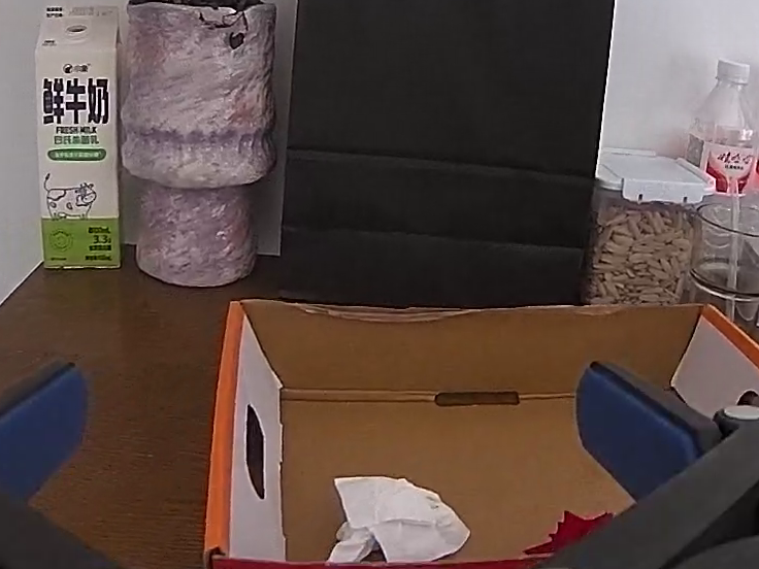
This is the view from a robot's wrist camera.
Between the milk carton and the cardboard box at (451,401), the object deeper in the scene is the milk carton.
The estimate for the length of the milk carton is 0.231 metres.
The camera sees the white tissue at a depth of 0.350 metres.
